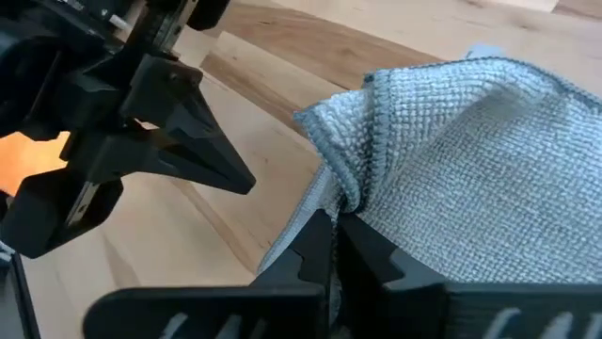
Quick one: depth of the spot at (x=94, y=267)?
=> 290 millimetres
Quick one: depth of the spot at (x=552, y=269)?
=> 131 millimetres
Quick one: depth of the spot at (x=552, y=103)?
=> 143 millimetres
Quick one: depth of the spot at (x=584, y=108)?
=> 141 millimetres
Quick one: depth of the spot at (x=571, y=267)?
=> 129 millimetres
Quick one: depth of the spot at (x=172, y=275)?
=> 240 millimetres
